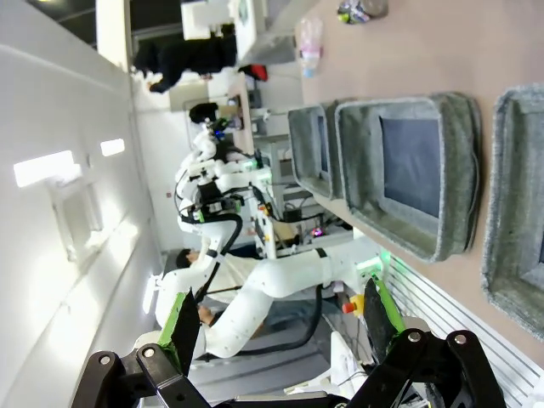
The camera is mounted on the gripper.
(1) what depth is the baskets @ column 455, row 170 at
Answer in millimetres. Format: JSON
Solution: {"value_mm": 336}
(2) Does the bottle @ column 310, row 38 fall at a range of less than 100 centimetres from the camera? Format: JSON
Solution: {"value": true}
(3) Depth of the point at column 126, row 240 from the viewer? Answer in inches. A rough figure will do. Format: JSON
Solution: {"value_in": 155}
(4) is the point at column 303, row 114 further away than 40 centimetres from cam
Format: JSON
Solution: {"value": true}
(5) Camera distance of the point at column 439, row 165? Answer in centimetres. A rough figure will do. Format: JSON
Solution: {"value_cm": 43}
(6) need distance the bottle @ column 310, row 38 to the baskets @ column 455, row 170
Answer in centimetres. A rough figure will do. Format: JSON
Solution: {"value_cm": 57}
